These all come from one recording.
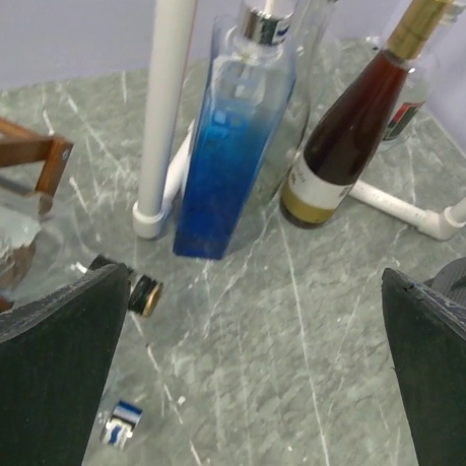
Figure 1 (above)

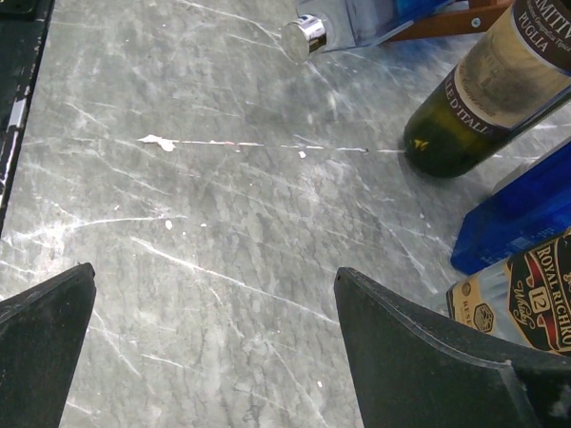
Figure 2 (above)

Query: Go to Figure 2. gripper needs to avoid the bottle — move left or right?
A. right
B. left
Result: B.
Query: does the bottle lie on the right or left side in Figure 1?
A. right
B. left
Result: A.
